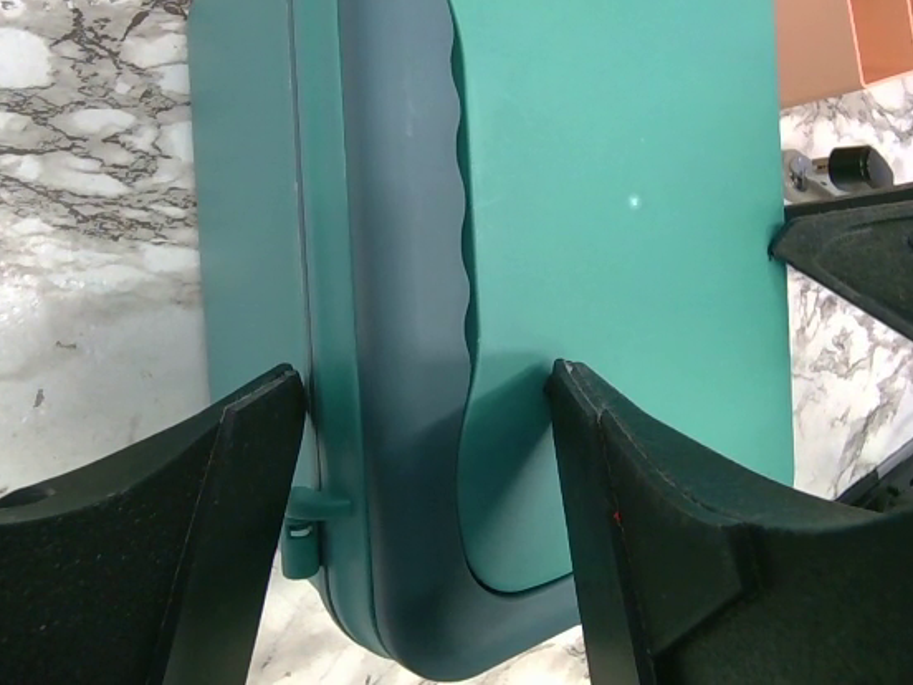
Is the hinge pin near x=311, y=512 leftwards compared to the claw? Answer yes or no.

Yes

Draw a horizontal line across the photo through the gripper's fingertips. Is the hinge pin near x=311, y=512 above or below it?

Below

